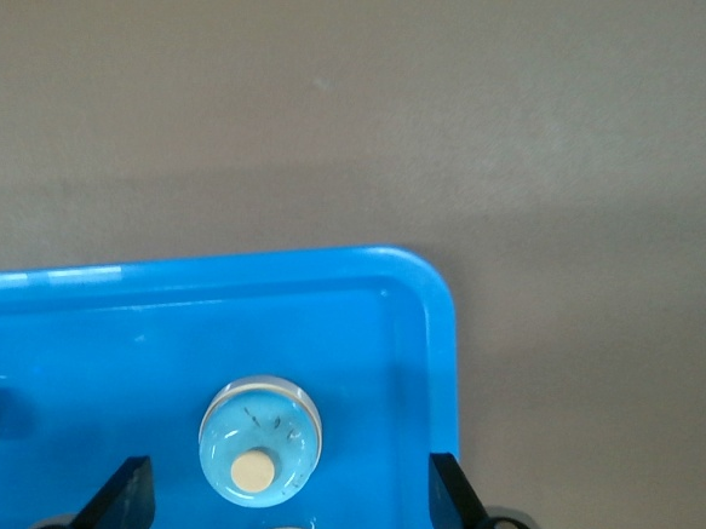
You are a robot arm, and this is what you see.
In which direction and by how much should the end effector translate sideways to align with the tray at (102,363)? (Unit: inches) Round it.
Left: 4 in.
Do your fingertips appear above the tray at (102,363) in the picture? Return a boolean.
False.
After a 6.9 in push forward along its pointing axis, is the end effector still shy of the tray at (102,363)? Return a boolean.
False
